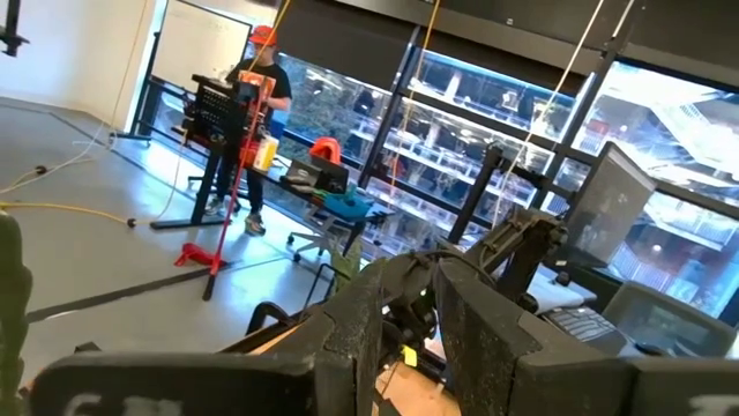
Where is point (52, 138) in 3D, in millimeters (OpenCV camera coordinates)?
(-3285, -755, 3787)

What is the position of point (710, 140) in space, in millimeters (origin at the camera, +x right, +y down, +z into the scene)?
(2518, -532, 2757)

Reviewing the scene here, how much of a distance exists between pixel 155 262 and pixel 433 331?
8.298ft

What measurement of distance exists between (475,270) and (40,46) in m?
5.37

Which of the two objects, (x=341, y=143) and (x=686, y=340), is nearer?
(x=686, y=340)

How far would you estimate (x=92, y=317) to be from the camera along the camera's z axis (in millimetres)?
1835

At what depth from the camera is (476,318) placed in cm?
7.3

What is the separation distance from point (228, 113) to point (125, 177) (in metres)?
1.83

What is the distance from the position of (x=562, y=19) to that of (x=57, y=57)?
5.14 meters

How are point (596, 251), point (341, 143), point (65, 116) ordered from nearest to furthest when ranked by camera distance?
point (596, 251)
point (341, 143)
point (65, 116)

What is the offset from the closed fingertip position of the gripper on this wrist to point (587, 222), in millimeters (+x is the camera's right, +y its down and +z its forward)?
(649, 14, 1033)

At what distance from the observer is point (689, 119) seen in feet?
9.19

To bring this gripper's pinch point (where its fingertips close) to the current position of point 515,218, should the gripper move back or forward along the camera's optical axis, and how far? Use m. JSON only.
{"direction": "forward", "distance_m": 0.496}

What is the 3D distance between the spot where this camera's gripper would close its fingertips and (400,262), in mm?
368

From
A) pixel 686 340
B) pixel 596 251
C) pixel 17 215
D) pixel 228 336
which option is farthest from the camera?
pixel 17 215

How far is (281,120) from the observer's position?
3561 millimetres

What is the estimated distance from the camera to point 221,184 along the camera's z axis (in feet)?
11.27

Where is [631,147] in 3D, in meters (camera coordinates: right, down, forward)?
(2.077, -0.519, 2.979)

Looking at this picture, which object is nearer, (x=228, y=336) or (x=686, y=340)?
(x=686, y=340)

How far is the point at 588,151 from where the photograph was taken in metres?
3.11

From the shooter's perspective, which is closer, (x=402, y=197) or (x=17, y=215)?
(x=17, y=215)

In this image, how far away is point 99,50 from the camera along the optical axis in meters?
4.33

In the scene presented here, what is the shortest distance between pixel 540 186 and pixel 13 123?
16.229 feet

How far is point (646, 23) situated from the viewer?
2770 millimetres

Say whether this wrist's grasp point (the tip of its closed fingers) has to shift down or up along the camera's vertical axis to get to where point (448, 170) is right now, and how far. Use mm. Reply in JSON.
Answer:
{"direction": "up", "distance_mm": 409}

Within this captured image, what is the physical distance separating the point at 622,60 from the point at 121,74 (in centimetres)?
536.8

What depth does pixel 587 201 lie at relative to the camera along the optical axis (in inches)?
42.32
